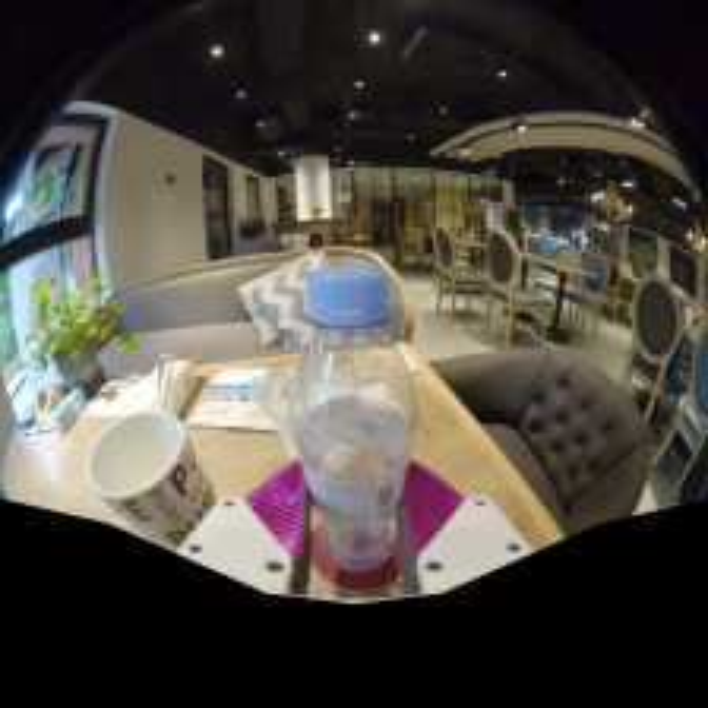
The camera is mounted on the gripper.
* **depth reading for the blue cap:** 0.079m.
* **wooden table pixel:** 475,444
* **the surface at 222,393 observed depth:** 0.391m.
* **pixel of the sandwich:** Not in this picture.
